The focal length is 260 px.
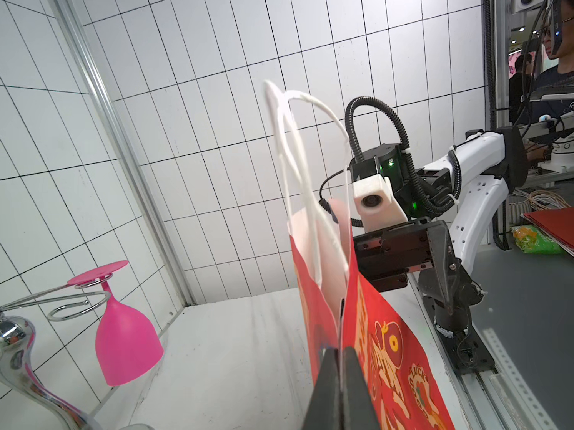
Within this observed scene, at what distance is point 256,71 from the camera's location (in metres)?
0.673

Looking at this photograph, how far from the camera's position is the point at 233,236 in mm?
838

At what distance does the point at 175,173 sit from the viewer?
0.807 m

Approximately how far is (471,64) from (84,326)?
104.8 centimetres

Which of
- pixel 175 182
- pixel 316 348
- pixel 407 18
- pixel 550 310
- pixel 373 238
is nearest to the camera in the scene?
pixel 316 348

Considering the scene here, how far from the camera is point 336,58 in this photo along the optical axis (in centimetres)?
62.3

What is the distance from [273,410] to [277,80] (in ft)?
2.198

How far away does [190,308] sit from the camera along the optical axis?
33.95 inches

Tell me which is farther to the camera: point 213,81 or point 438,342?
point 213,81

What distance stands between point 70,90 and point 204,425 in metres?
0.756

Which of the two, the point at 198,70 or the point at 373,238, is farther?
the point at 198,70

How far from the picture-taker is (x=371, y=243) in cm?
28.4

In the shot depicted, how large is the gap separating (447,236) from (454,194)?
0.606 ft

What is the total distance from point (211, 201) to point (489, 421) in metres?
0.764

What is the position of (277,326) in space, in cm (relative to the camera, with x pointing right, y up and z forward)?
(-1.8, -25.9, 65.6)

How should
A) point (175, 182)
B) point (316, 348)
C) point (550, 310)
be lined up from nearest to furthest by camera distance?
point (316, 348)
point (550, 310)
point (175, 182)

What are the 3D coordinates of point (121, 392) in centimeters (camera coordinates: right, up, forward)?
(-34.3, -35.5, 62.6)

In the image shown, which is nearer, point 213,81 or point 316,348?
point 316,348

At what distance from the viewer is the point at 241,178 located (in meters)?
0.773

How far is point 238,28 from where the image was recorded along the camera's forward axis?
651mm

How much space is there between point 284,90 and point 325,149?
0.174 metres

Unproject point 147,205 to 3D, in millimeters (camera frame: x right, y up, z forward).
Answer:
(-394, 26, 834)

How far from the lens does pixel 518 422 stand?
1.020 ft
